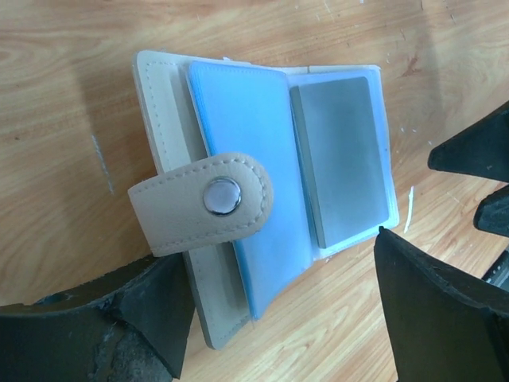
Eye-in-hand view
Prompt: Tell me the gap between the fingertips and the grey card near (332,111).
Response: The distance from the fingertips to the grey card near (332,111) is 7.2 cm.

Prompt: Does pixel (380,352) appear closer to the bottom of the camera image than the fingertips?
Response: Yes.

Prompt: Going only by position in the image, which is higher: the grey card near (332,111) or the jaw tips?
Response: The grey card near (332,111) is higher in the image.

